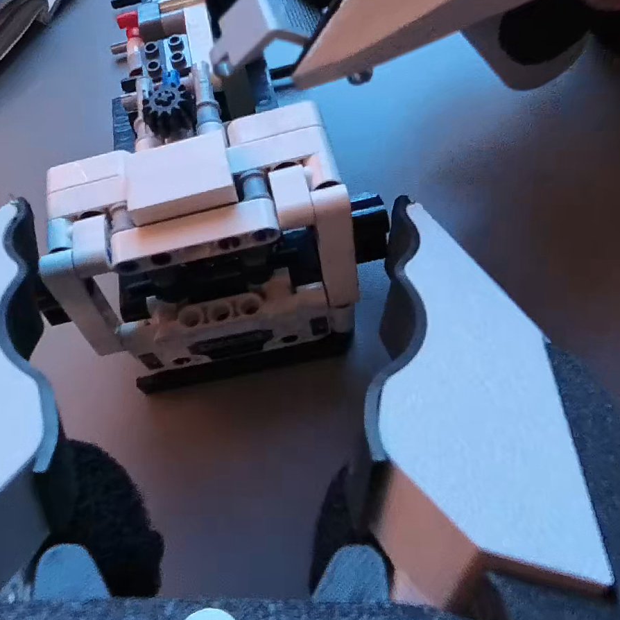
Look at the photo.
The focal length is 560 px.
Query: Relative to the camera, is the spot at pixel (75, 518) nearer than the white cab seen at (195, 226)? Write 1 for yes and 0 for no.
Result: 0
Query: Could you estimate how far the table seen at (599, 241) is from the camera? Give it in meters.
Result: 0.187 m
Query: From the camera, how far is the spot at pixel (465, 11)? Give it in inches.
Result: 5.0 in
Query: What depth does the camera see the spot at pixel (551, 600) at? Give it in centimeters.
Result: 6.5 cm
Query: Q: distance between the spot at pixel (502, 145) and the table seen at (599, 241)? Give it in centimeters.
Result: 4.5 cm
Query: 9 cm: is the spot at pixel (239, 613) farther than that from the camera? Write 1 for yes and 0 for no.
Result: 0
